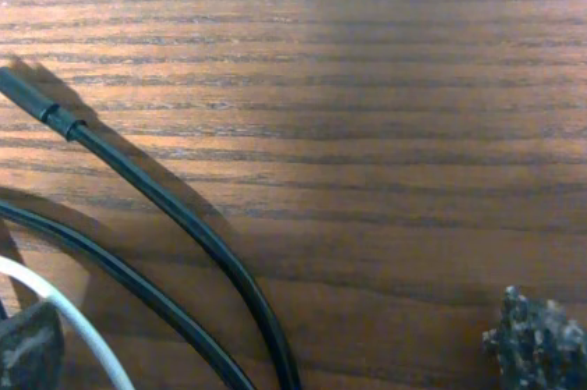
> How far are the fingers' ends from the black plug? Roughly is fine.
Roughly 10 centimetres
